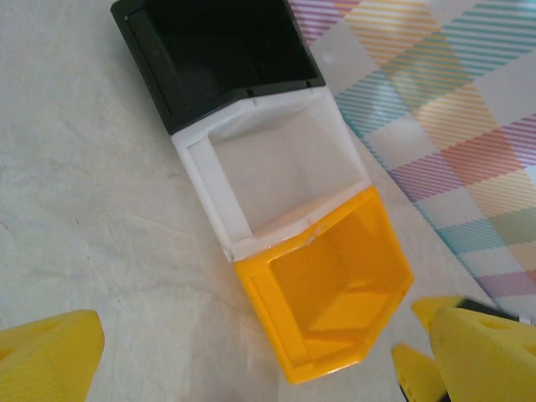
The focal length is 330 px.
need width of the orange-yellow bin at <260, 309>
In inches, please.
4.9
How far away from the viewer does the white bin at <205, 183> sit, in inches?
11.0
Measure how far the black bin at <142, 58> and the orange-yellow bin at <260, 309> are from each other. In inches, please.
9.4
